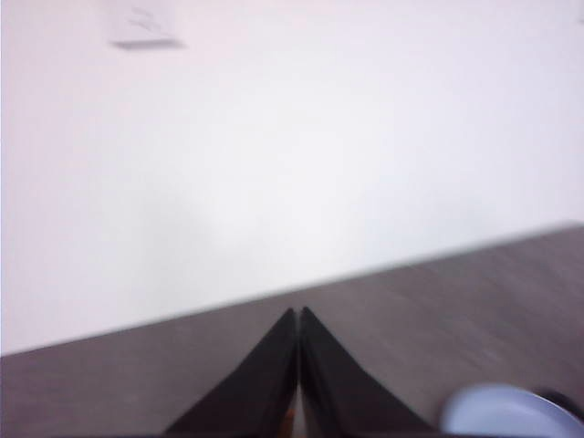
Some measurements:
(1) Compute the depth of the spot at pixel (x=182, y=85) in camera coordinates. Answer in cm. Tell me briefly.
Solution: Somewhere near 65.8 centimetres.
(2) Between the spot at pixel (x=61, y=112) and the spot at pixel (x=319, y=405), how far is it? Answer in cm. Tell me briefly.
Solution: Just about 66.4 centimetres.
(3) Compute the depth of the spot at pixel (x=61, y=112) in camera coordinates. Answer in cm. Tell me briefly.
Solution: Close to 61.2 centimetres.
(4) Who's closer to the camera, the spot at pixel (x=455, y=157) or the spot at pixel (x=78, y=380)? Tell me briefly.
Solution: I'd say the spot at pixel (x=78, y=380).
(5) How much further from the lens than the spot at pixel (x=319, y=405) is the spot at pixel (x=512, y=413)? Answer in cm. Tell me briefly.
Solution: The spot at pixel (x=512, y=413) is 52.0 centimetres farther back.
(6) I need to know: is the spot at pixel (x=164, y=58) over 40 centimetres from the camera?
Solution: yep
